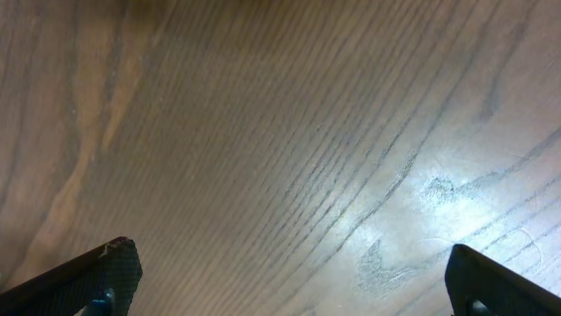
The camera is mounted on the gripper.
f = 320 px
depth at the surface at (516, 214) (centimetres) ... 19.7
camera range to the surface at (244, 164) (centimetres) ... 20.2
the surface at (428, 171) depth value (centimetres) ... 19.2
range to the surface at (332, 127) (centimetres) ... 18.8
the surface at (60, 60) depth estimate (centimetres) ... 18.9
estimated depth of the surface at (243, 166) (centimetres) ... 20.3
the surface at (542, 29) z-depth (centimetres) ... 15.9
